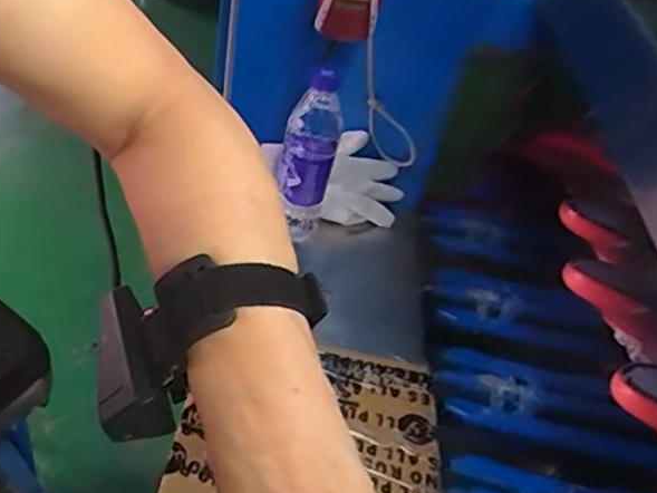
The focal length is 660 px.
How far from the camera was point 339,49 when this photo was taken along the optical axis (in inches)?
32.94

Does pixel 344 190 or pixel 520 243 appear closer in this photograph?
pixel 344 190

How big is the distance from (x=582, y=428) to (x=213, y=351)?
607 millimetres

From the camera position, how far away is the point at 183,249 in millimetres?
300

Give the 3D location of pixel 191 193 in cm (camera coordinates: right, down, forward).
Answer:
(-6.4, -2.5, 30.2)

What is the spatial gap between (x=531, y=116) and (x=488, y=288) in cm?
26.1

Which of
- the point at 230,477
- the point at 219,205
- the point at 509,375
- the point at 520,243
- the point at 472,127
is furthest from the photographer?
the point at 520,243

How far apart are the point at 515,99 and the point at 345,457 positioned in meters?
0.838

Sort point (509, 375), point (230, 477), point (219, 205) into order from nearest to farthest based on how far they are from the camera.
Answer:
point (230, 477) < point (219, 205) < point (509, 375)

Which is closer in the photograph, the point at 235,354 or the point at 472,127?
the point at 235,354

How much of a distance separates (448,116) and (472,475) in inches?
17.29

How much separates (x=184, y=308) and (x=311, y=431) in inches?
2.87

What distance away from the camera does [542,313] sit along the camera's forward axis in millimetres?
895

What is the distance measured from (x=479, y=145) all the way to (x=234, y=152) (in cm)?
80.2

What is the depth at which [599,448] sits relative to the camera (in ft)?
2.537

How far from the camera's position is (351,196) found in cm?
89.1

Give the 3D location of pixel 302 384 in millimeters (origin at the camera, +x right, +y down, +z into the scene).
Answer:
(-12, 53, 268)

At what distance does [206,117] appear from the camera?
1.065ft

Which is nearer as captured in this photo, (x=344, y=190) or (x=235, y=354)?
(x=235, y=354)

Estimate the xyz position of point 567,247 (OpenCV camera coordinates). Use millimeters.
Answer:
(308, -3, 1002)

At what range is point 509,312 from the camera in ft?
2.933

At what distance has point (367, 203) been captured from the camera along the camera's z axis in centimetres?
90.1

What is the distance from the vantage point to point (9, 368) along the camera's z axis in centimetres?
80.5
